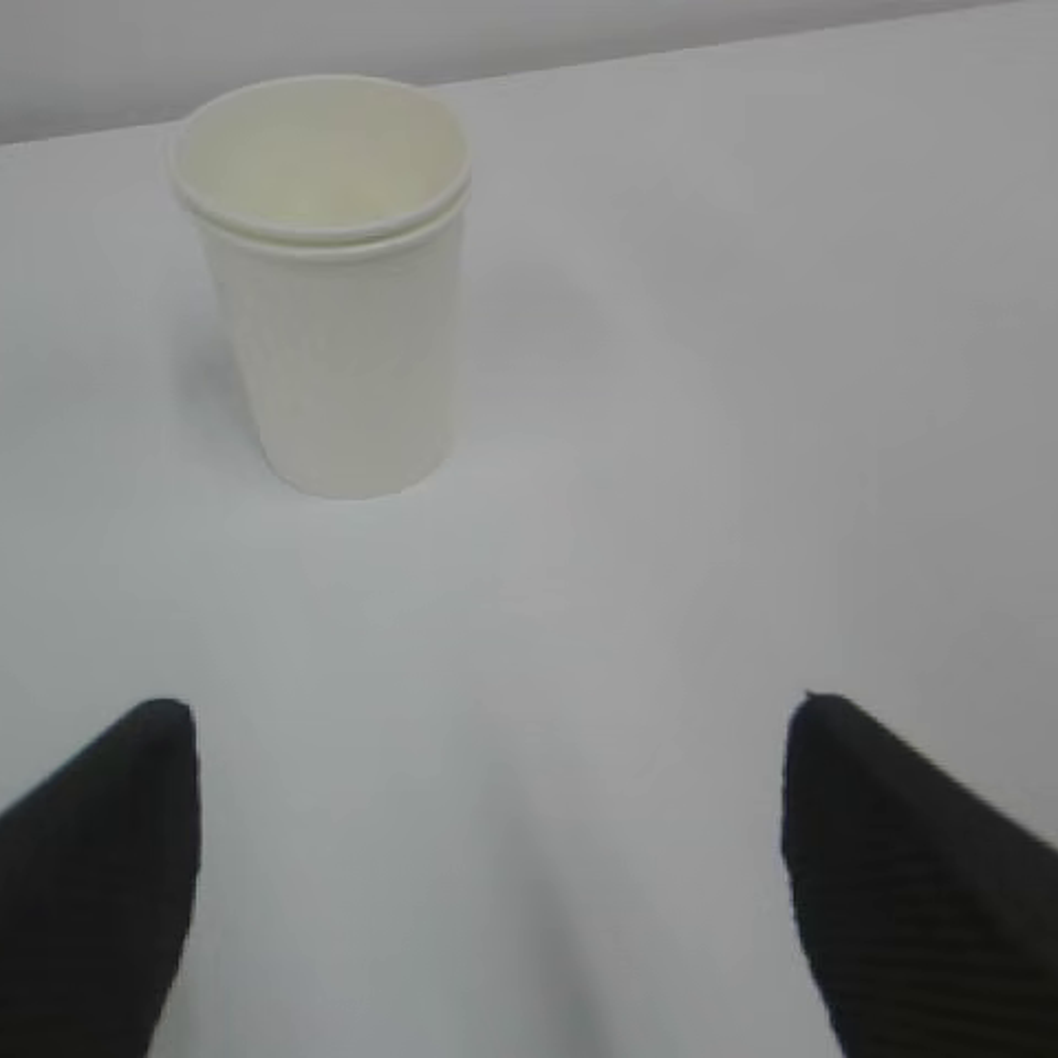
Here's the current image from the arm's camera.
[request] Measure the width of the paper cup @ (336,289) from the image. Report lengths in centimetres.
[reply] About 5.8 centimetres.
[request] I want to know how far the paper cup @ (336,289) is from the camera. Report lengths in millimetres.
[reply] Somewhere near 233 millimetres.
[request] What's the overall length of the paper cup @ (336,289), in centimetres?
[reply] Roughly 10.4 centimetres.
